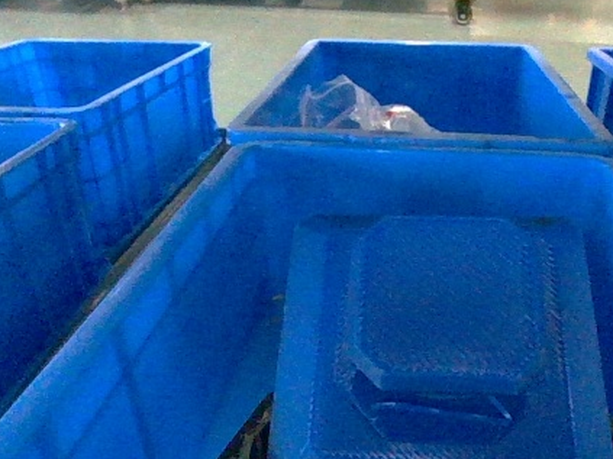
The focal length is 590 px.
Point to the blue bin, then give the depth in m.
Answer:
[84,404], 0.265 m

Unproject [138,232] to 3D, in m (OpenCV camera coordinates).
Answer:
(-0.204, 0.006, 0.746)

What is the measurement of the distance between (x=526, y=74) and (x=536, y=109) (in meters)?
0.111

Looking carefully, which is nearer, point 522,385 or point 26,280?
point 522,385

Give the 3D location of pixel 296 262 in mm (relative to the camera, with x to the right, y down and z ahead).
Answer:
(-1, 5, 82)

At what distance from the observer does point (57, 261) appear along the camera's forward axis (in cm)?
57.5

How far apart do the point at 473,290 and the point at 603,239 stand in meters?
0.423

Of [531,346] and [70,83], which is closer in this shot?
[531,346]

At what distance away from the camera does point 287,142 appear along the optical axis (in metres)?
0.532

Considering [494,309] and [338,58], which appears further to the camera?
[338,58]

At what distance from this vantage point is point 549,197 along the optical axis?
0.497 m

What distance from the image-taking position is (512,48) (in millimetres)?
894

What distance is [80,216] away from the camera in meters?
0.615

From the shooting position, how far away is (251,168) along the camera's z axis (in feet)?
1.727

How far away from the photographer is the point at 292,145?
526 mm

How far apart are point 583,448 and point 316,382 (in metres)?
0.033

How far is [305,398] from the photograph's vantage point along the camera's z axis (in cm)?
7.2

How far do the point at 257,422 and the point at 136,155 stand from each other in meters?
0.717
